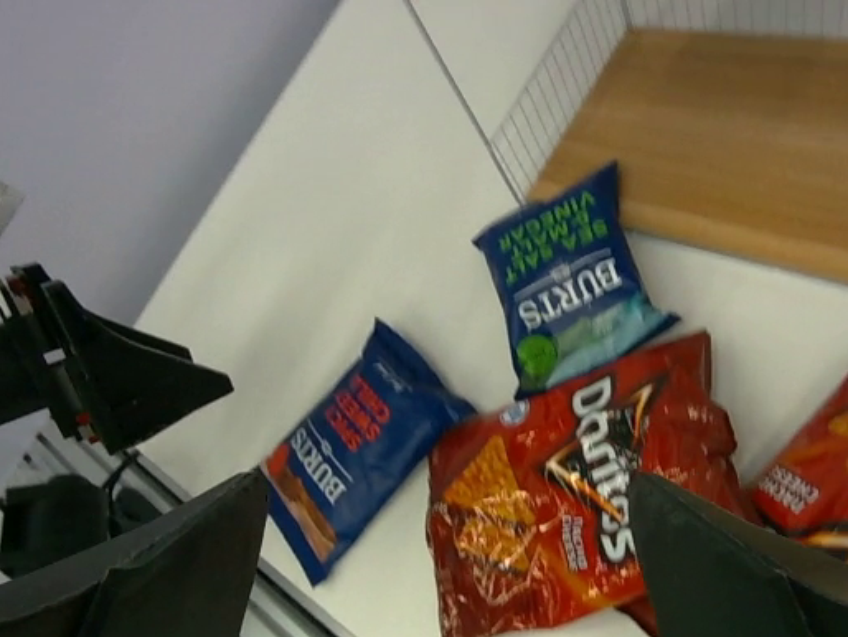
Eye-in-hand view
<question>Forward gap along the gripper's pointing direction between gripper tips and the bottom shelf board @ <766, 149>? Answer in centimeters.</question>
<answer>37 centimetres</answer>
<question>How far away along the pointing direction is the larger blue bag @ <358, 444> from the gripper fingertips? Answer in centimeters.</question>
<answer>23 centimetres</answer>
<question>how much left or right till im lined up with the bottom shelf board
Answer in centimeters.</question>
<answer>right 24 centimetres</answer>
<question>Left or right of the claw is the larger blue bag @ <358, 444>?</question>
<answer>left</answer>
